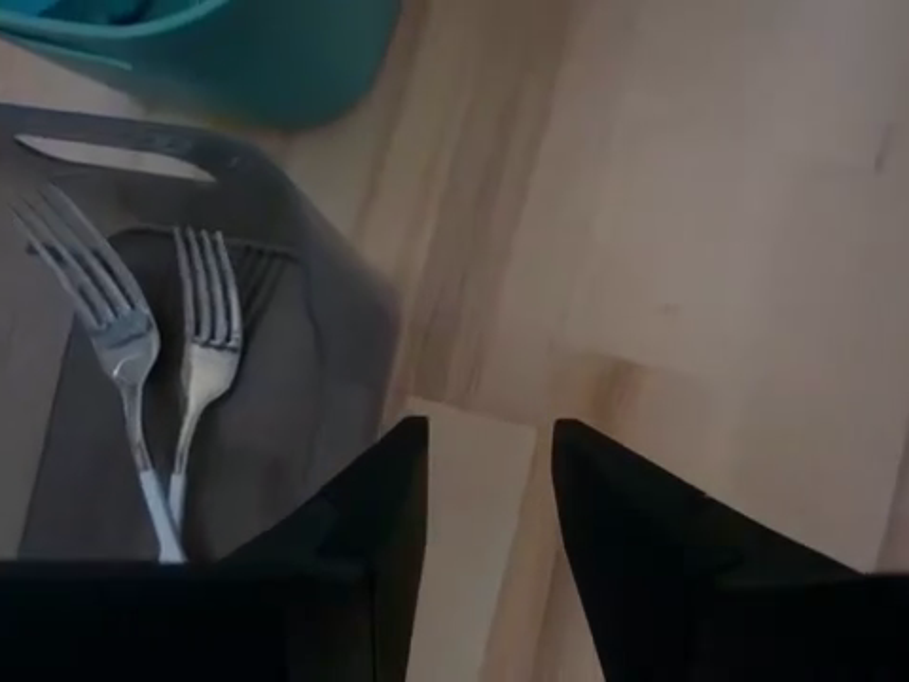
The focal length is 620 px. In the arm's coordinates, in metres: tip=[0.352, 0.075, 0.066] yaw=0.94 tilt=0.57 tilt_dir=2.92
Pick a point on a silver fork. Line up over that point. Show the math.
Silver fork: at (93, 275)
Where the gripper would land: (543, 452)
Error right in the image ~ -0.150 m
Error up in the image ~ 0.060 m
Image right, in the arm's axes = (cos(yaw), sin(yaw)) = (cos(0.94), sin(0.94)) = (0.590, 0.808)
Image up, in the arm's axes = (-sin(yaw), cos(yaw)) = (-0.808, 0.590)
Move = error right * image right + error up * image up = -0.150 * (0.590, 0.808) + 0.060 * (-0.808, 0.590) = (-0.137, -0.086) m
Goal = tip + move = (0.352, 0.075) + (-0.137, -0.086) = (0.215, -0.011) m
Length of the move = sqrt((-0.137)**2 + (-0.086)**2) = 0.162 m
Lined up before moving (within 0.02 m)? 0.162 >= 0.02, so no
